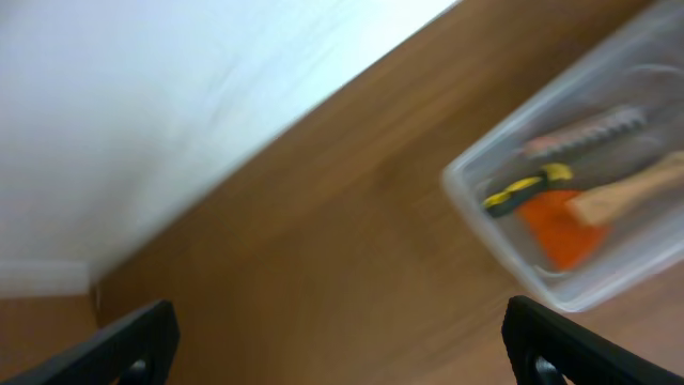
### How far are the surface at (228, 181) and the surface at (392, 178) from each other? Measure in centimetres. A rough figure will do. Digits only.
29

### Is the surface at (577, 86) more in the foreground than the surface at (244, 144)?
yes

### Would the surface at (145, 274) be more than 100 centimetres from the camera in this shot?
no

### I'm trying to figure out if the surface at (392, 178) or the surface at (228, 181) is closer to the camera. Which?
surface at (392, 178)

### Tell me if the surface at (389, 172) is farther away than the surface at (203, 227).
no

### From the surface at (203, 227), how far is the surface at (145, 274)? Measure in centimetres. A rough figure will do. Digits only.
15

